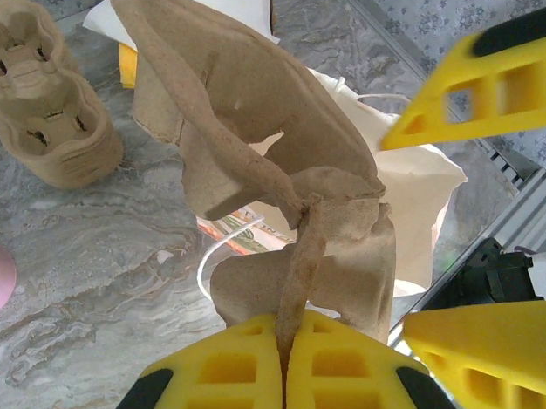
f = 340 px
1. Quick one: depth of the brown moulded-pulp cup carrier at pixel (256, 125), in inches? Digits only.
6.3
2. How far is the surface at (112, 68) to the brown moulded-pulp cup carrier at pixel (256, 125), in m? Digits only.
0.505
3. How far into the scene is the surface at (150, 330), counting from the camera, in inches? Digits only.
17.8
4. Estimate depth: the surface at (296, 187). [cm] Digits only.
10.6
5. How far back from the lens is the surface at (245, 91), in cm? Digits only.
15.0
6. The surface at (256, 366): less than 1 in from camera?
no
